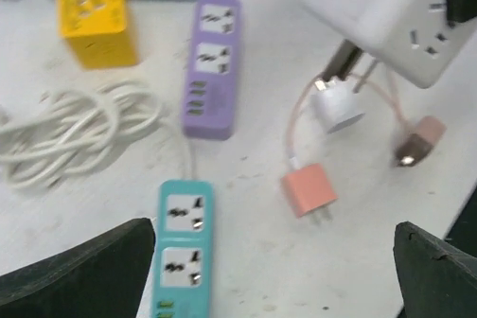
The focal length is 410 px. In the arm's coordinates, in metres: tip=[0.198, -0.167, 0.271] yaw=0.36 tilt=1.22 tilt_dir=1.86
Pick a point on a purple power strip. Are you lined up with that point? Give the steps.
Purple power strip: at (212, 79)
Spot straight below the gripper: (229, 287)
Error right in the picture: about -0.031 m
Error up in the picture: about 0.203 m
Picture right, in the arm's axes = (cos(yaw), sin(yaw)) = (cos(0.36), sin(0.36)) = (0.936, 0.352)
Picture up, in the arm's axes = (-sin(yaw), cos(yaw)) = (-0.352, 0.936)
Move = error right * picture right + error up * picture up = -0.031 * (0.936, 0.352) + 0.203 * (-0.352, 0.936) = (-0.100, 0.179) m
Target = tip + move = (0.198, -0.167) + (-0.100, 0.179) = (0.098, 0.012) m
Distance to move = sqrt((-0.100)^2 + 0.179^2) = 0.205 m
Lined up (within 0.02 m)? 0.205 >= 0.02, so no
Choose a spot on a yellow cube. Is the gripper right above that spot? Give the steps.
Yellow cube: at (97, 33)
Spot straight below the gripper: (229, 287)
Error right in the picture: about -0.139 m
Error up in the picture: about 0.220 m
Picture right, in the arm's axes = (cos(yaw), sin(yaw)) = (cos(0.36), sin(0.36)) = (0.936, 0.352)
Picture up, in the arm's axes = (-sin(yaw), cos(yaw)) = (-0.352, 0.936)
Move = error right * picture right + error up * picture up = -0.139 * (0.936, 0.352) + 0.220 * (-0.352, 0.936) = (-0.208, 0.157) m
Target = tip + move = (0.198, -0.167) + (-0.208, 0.157) = (-0.010, -0.010) m
Distance to move = sqrt((-0.208)^2 + 0.157^2) = 0.261 m
Lined up (within 0.02 m)? 0.261 >= 0.02, so no
